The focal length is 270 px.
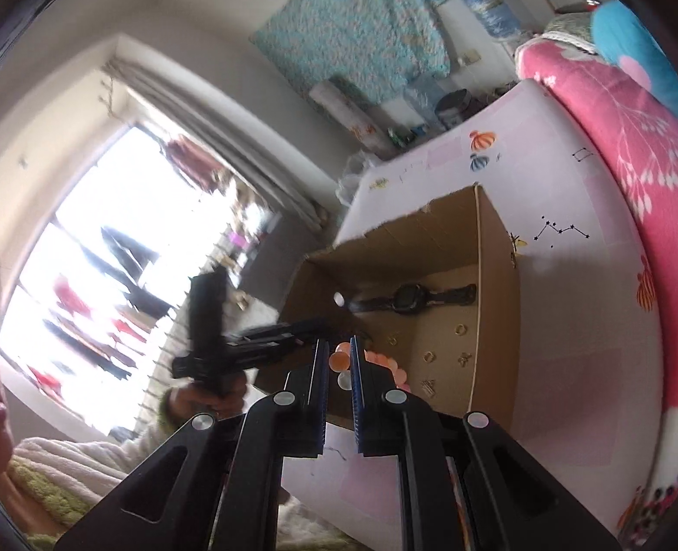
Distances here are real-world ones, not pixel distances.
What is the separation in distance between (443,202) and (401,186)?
33.5 cm

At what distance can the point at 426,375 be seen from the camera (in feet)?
0.90

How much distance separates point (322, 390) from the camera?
86mm

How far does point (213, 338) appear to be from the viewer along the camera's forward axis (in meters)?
0.25

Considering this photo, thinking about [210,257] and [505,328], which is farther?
[210,257]

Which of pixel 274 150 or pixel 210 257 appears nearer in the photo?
pixel 274 150

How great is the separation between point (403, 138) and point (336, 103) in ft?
1.82

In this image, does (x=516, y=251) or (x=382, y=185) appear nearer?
(x=516, y=251)

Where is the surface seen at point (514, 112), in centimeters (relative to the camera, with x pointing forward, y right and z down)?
(35.5, 33.2, -31.3)

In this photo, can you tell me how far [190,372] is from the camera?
0.23 metres

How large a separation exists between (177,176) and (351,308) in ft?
8.39

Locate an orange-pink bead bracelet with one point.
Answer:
(391,364)

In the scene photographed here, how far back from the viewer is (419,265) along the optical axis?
34.4 centimetres

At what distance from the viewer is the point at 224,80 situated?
1.31 metres

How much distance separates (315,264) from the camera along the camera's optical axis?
1.396 ft

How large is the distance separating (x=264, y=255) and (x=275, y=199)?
0.48 meters

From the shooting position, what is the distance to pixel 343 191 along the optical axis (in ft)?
5.55

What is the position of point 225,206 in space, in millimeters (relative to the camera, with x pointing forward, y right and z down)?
(2053, -952, -582)

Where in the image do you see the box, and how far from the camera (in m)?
(496, 308), 0.172 m
